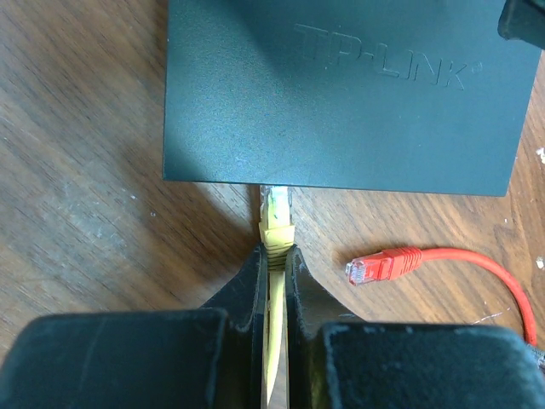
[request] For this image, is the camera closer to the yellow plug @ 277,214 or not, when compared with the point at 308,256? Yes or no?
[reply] yes
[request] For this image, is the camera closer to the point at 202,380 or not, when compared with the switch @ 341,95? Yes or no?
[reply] yes
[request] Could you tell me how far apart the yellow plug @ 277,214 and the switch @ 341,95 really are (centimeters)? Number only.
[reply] 5.0
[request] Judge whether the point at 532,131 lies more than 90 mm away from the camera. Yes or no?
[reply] yes
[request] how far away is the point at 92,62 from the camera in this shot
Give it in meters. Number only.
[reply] 0.114
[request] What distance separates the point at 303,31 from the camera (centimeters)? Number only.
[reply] 11.0
